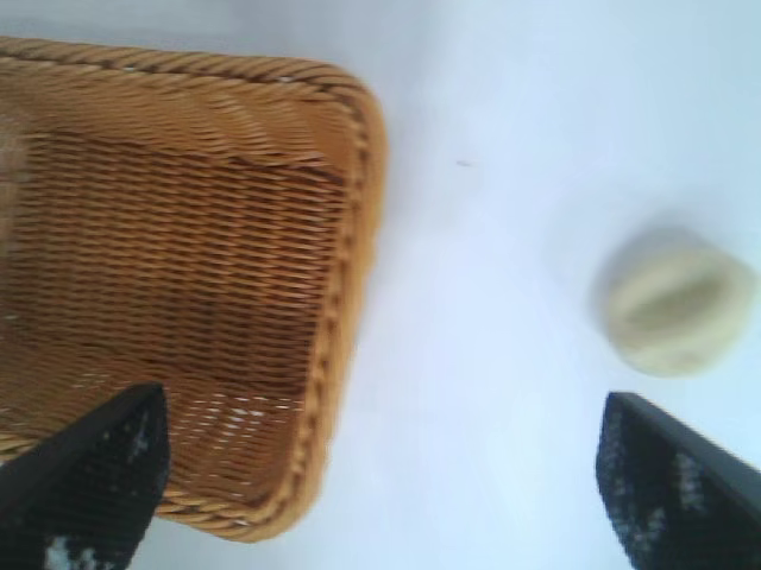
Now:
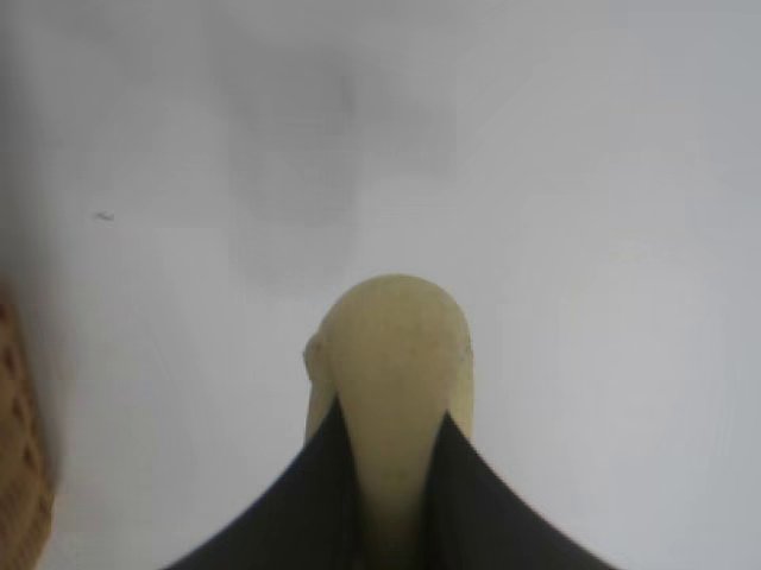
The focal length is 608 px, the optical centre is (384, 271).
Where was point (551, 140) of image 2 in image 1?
out of view
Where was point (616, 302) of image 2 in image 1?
out of view
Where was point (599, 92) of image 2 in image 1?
out of view
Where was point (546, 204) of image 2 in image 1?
out of view
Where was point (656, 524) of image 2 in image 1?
out of view
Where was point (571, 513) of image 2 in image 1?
out of view
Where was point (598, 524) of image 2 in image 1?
out of view
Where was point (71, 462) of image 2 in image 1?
[372, 335]
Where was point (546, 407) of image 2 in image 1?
out of view
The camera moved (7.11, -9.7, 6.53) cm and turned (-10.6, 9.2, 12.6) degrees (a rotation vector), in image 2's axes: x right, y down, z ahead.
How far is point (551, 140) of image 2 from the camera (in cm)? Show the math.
In image 1: out of view, so can't triangulate
Estimated depth ≈ 20.6 cm
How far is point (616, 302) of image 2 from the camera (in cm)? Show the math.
In image 1: out of view, so can't triangulate
Estimated depth ≈ 22.0 cm
